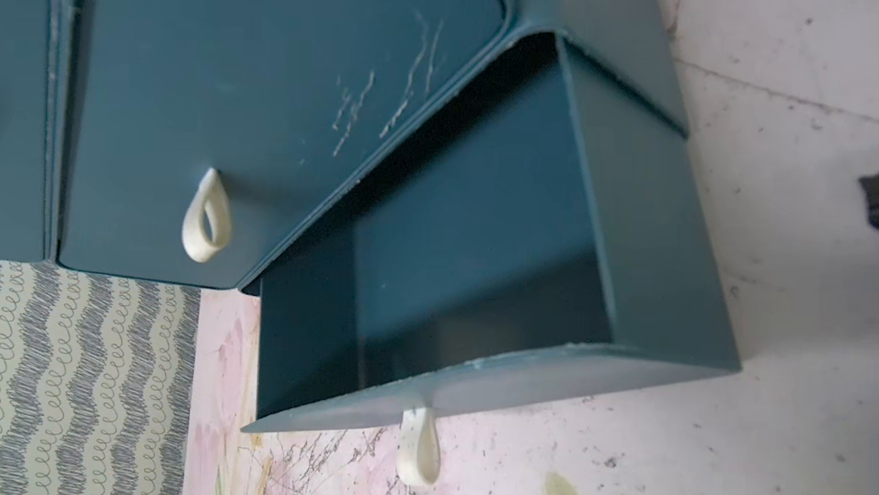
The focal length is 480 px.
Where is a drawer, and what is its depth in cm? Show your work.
Position in the image: (282, 28)
Edges: (79, 64), (436, 99)
Apparent size = sqrt((436 - 79)**2 + (99 - 64)**2) = 359 px
True size ~ 7.6 cm
Depth = focal length * true size / apparent size = 480 * 7.6 / 359 = 10.2 cm
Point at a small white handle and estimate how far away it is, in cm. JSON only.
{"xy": [210, 203], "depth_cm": 13.8}
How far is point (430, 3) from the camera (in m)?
0.09
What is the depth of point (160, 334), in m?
0.65
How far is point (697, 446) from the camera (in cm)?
13.1
